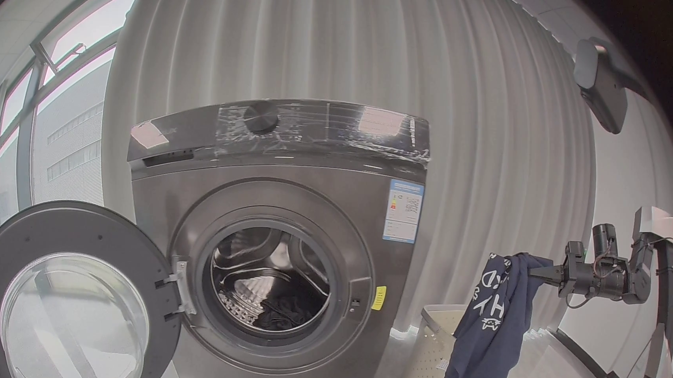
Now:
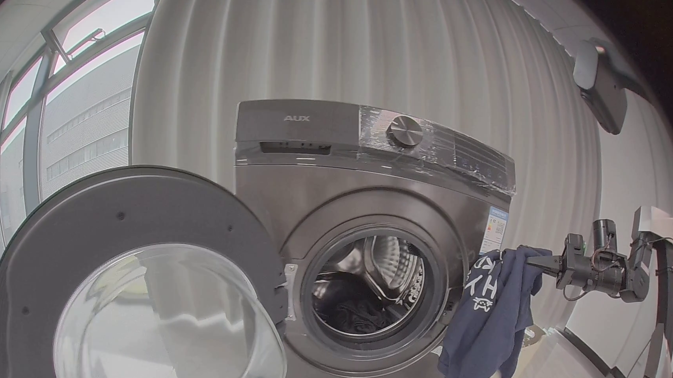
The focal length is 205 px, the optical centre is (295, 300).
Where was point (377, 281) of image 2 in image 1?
[311, 277]
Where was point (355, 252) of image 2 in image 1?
[283, 247]
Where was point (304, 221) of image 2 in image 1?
[185, 221]
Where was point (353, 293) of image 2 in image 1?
[286, 290]
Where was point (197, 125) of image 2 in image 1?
hidden
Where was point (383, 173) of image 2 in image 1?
[245, 165]
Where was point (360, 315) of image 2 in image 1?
[280, 312]
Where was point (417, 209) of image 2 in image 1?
[291, 196]
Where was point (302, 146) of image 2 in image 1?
[173, 156]
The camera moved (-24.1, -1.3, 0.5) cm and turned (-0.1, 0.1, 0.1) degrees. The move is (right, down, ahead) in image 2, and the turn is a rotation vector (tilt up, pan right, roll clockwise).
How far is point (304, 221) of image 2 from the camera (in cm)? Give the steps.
Match in image 1: (185, 221)
Lens distortion: too large to triangulate
Estimated depth: about 36.3 cm
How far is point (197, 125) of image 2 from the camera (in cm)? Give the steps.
Match in image 1: hidden, so can't triangulate
Estimated depth: about 64.7 cm
